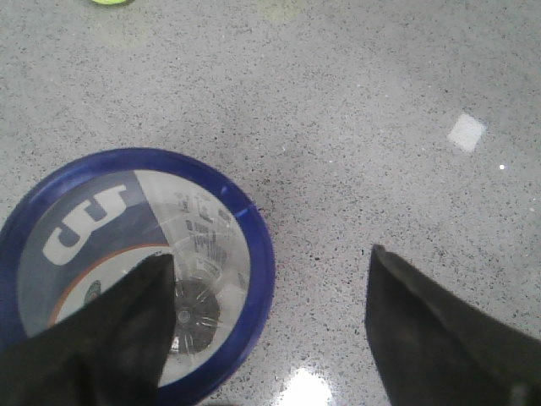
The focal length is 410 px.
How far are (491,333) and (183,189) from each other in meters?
0.098

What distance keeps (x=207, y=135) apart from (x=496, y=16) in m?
0.352

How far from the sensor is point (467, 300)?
1.144 feet

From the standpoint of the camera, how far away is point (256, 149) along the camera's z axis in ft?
1.224

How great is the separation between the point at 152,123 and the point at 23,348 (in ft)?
1.037

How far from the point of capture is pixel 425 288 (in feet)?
0.293

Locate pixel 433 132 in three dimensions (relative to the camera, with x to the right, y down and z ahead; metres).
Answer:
(0.156, -0.050, 0.402)

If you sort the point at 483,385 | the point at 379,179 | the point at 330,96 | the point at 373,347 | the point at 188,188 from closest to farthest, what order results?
1. the point at 483,385
2. the point at 373,347
3. the point at 188,188
4. the point at 379,179
5. the point at 330,96

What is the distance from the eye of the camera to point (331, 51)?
42.1cm

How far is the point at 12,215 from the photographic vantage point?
0.400 feet

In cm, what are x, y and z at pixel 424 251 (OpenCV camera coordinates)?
(13.2, 5.8, 35.9)

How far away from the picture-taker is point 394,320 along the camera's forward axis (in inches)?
3.84

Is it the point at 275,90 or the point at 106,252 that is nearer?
the point at 106,252

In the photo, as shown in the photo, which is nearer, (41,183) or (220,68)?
(41,183)

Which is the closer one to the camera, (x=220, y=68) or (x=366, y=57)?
(x=220, y=68)

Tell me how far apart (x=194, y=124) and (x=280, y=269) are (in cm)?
14.9

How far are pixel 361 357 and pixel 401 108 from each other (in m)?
0.231

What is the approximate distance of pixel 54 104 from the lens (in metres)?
0.364

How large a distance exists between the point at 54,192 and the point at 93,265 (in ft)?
0.117

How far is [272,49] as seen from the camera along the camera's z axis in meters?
0.413

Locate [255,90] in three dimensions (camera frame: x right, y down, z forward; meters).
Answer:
(-0.015, -0.090, 0.394)

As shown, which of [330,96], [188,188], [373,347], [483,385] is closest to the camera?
[483,385]

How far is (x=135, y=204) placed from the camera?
15.0cm
